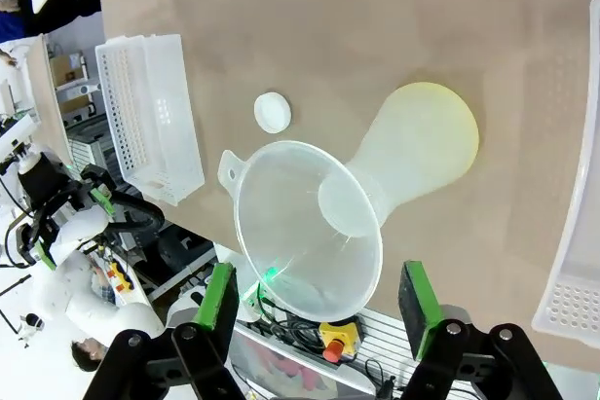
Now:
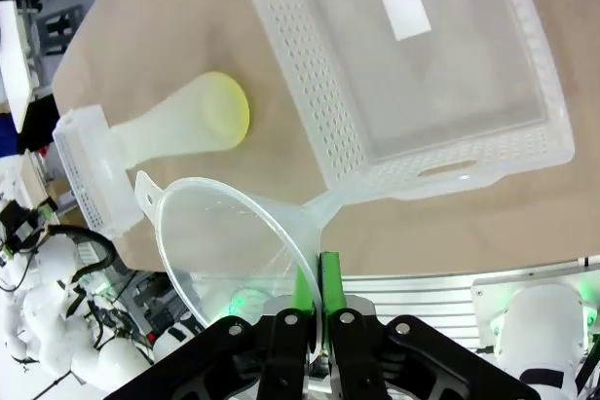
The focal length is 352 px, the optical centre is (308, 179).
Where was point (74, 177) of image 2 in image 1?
[112, 104]
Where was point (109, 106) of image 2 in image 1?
[195, 41]
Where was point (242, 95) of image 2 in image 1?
hidden
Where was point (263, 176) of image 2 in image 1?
[419, 228]
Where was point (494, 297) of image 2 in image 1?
hidden
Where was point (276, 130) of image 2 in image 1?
[467, 198]
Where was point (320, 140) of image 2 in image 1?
[554, 275]
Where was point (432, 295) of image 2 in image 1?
hidden
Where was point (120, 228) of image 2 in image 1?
[174, 193]
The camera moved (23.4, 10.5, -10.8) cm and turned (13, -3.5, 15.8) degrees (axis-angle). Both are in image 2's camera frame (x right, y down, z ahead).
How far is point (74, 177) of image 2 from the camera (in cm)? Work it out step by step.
Same point in image 1: (112, 104)
Lens distortion: too large to triangulate
Depth by eye: about 75.8 cm
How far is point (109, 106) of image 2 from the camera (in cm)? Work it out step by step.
Same point in image 1: (195, 41)
Lens distortion: too large to triangulate
Depth by eye: about 63.3 cm
